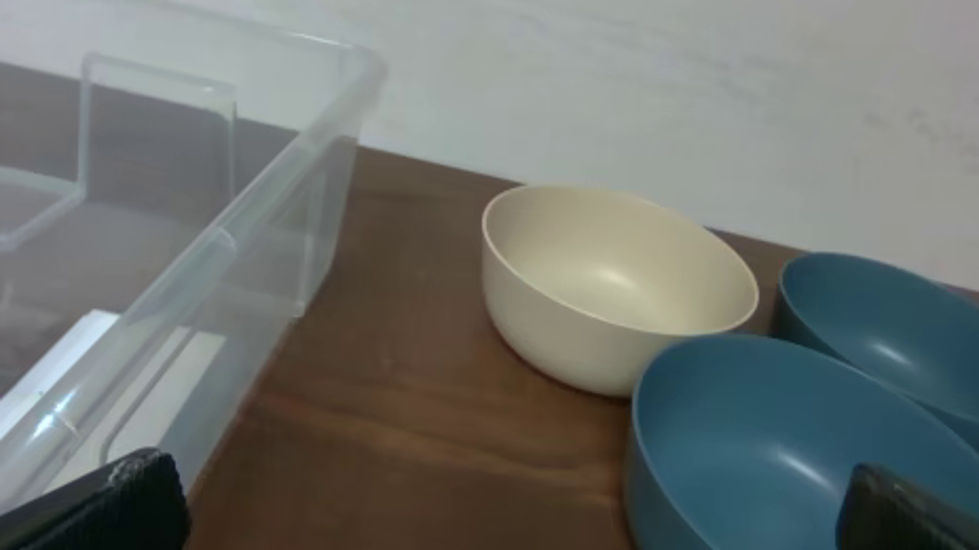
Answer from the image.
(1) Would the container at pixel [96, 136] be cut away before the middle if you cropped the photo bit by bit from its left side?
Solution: yes
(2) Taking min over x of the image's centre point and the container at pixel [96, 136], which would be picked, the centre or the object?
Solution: the object
